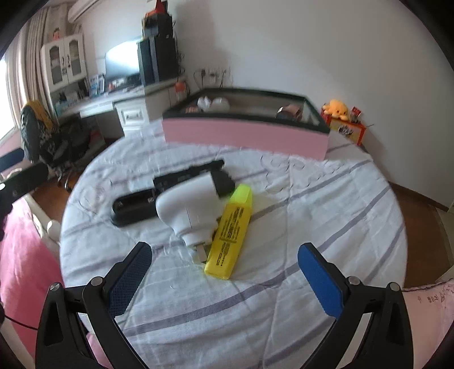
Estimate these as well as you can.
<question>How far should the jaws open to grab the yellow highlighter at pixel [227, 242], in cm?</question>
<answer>Roughly 2.4 centimetres</answer>
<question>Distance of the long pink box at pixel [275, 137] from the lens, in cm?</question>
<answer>Roughly 24.9 centimetres</answer>
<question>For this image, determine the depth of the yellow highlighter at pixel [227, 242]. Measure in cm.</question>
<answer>Roughly 14.2 centimetres</answer>
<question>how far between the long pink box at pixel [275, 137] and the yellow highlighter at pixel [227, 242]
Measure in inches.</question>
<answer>Roughly 7.2 inches</answer>
